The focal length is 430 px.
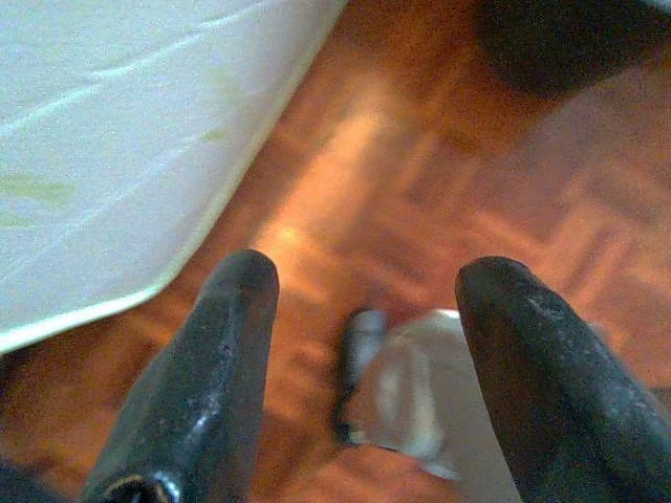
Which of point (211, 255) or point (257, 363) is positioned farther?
point (211, 255)

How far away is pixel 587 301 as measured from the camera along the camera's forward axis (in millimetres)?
652

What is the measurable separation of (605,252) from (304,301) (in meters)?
0.476

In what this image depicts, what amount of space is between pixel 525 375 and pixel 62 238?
1.059ft

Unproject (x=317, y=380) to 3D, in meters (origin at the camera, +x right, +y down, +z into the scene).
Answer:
(-0.033, 0.202, 0.651)

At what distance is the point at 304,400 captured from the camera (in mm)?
652

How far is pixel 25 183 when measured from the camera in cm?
23.9

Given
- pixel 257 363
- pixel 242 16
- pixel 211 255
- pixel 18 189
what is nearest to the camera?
pixel 257 363

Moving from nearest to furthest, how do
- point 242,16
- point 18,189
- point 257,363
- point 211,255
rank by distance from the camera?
point 257,363 < point 18,189 < point 242,16 < point 211,255

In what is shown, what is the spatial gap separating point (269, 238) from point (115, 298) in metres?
0.248

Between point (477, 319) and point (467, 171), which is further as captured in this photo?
point (467, 171)

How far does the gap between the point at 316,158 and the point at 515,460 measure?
0.601 metres

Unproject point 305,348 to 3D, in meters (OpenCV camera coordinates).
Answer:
(-0.051, 0.151, 0.650)

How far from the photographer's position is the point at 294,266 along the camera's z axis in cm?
64.7

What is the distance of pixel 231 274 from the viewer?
0.085 metres

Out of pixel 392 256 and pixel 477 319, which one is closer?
pixel 477 319

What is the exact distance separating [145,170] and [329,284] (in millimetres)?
356

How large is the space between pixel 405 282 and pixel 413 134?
0.745ft

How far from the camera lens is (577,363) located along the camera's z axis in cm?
6.2

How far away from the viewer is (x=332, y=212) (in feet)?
2.124

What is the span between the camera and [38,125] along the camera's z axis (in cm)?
22.4

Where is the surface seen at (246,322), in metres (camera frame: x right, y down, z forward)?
(-0.016, 0.012, 0.072)

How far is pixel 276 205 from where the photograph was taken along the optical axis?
2.116 ft
